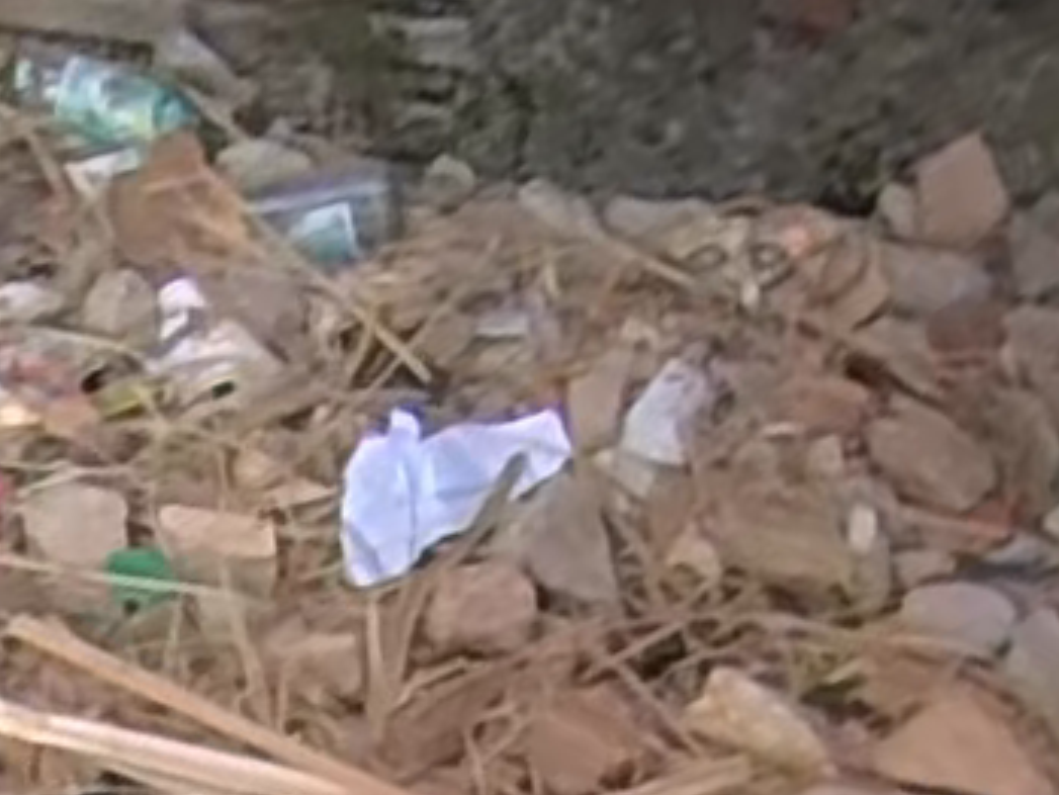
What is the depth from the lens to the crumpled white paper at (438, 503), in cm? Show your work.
Edges: (341, 556), (558, 412)
Physical size across the line of sight ~ 16.5 cm
Apparent size = sqrt((558 - 341)**2 + (556 - 412)**2) = 260 px
Focal length ~ 1990 px
Depth = focal length * physical size / apparent size = 1990 * 16.5 / 260 = 126.3 cm
